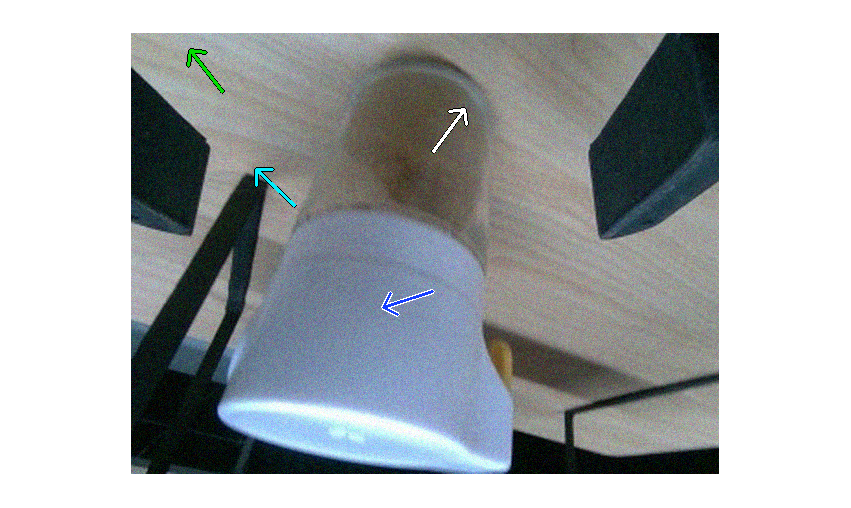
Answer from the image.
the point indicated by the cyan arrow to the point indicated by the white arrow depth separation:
0.047m
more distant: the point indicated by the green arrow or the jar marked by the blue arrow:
the point indicated by the green arrow
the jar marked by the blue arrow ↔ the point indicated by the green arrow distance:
0.093m
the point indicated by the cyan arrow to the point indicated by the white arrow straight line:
0.080m
